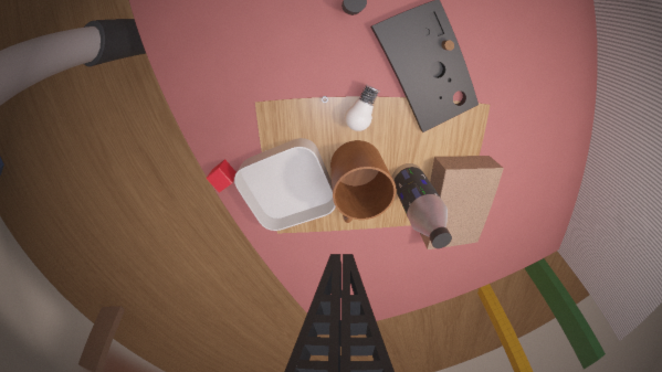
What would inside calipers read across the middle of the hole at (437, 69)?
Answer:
2.8cm
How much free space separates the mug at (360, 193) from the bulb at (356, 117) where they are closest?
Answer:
2.5cm
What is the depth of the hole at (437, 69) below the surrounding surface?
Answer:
1.2cm
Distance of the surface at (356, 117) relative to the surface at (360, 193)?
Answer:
14.2cm
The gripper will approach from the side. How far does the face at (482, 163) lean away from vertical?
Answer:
2 degrees
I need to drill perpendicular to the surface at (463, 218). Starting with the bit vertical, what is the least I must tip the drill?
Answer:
0 degrees
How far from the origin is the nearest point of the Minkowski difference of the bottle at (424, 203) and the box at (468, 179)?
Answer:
1.8cm
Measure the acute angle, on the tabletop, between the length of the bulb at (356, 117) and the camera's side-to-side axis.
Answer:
69 degrees
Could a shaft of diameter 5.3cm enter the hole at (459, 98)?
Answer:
No
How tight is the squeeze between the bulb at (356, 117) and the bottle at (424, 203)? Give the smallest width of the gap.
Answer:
10.8cm
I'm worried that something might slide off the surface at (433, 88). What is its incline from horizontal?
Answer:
0 degrees
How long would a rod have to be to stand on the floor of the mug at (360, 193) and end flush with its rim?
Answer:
9.6cm
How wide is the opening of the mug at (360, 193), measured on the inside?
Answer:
8.7cm
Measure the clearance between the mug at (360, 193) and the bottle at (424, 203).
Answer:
2.6cm
